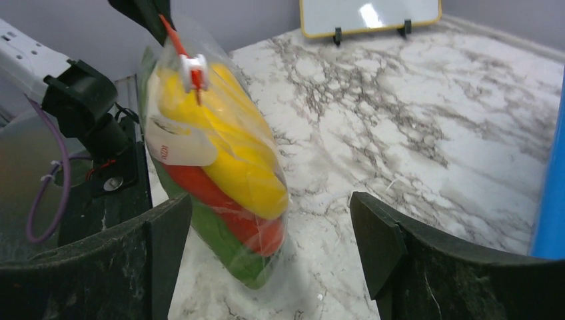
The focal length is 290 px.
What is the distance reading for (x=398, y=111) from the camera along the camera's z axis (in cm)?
46.7

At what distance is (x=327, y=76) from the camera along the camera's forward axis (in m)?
0.57

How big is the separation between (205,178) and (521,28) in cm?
69.4

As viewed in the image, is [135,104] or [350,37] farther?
[350,37]

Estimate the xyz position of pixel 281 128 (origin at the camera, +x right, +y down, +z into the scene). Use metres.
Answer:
(-0.005, -0.056, 0.482)

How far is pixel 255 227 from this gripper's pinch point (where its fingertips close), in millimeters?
80

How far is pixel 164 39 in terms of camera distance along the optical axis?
0.699ft

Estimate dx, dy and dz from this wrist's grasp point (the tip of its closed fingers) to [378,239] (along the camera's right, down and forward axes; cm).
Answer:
(4.2, 1.1, -4.1)

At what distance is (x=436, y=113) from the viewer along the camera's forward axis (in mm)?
450

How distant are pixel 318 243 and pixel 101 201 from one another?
0.33 m

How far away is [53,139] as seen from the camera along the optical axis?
56.1 cm

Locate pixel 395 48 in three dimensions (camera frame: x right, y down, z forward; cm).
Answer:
(23.5, -24.1, 61.0)

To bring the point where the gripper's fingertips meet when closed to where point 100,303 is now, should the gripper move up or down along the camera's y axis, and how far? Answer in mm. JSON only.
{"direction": "down", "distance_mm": 18}

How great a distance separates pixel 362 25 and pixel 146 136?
1.925 ft

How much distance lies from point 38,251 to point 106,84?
245 millimetres

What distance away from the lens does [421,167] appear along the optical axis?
0.38m

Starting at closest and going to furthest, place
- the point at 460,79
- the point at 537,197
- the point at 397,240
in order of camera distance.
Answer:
1. the point at 397,240
2. the point at 537,197
3. the point at 460,79

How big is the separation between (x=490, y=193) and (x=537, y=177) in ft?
0.21

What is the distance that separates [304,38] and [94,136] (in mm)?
507

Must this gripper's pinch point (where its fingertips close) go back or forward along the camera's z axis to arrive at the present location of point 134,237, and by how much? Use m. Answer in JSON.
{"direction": "back", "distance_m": 0.059}

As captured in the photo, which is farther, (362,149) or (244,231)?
(362,149)

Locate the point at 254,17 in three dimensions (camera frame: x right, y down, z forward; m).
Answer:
(-0.076, -0.368, 0.729)

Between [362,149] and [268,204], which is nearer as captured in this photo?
[268,204]

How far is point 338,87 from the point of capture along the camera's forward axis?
53.9 centimetres

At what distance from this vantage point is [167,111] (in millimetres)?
185

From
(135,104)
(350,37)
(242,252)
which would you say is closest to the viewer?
(242,252)

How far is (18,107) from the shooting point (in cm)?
64.0
